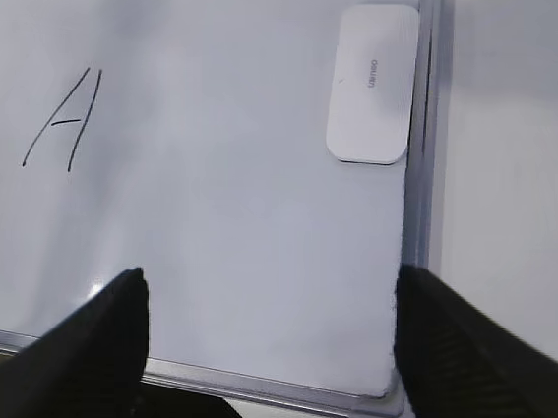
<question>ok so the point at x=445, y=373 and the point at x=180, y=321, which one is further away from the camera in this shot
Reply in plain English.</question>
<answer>The point at x=180, y=321 is further away.</answer>
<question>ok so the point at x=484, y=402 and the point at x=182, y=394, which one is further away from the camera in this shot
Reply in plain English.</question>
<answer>The point at x=182, y=394 is further away.</answer>
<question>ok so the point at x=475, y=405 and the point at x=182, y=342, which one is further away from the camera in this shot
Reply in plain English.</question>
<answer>The point at x=182, y=342 is further away.</answer>
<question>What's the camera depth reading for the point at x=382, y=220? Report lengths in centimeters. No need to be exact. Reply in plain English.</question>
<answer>It's roughly 39 centimetres from the lens.</answer>
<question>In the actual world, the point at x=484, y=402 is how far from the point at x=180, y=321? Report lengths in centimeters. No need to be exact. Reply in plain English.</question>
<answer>I get 35 centimetres.</answer>
